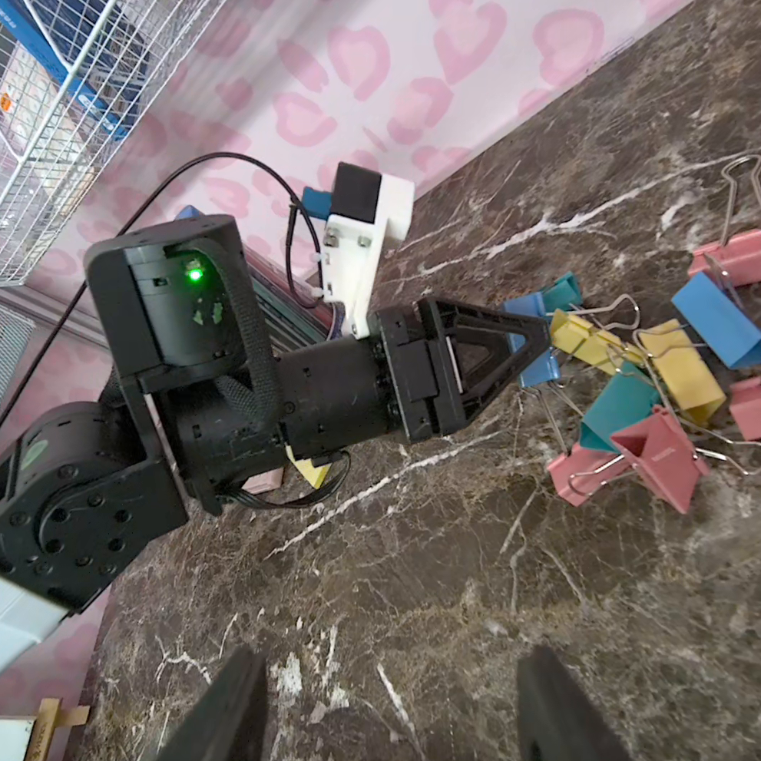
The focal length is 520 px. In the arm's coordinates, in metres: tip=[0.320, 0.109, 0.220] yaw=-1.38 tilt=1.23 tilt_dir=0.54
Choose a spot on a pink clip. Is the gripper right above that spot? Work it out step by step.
Pink clip: at (651, 443)
Where the gripper would land: (734, 742)
Gap right in the picture: about 0.017 m (as if seen from straight overhead; perspective puts the point's pixel left of the landing spot)
Gap up in the picture: about 0.106 m
Picture right, in the arm's axes = (cos(yaw), sin(yaw)) = (cos(-1.38), sin(-1.38)) = (0.190, -0.982)
Picture up, in the arm's axes = (-sin(yaw), cos(yaw)) = (0.982, 0.190)
Move = gap right * picture right + gap up * picture up = 0.017 * (0.190, -0.982) + 0.106 * (0.982, 0.190) = (0.107, 0.003) m
New position = tip + move = (0.320, 0.109) + (0.107, 0.003) = (0.427, 0.112) m
Distance to move = sqrt(0.107^2 + 0.003^2) = 0.107 m
Lined up (within 0.02 m)? 0.107 >= 0.02, so no
